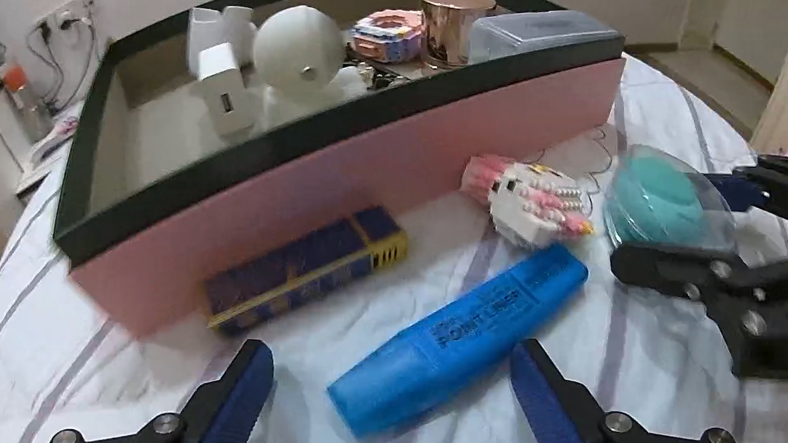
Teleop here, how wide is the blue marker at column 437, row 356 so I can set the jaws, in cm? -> Approx. 2.4 cm
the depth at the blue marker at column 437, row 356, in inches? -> Approx. 4.2 in
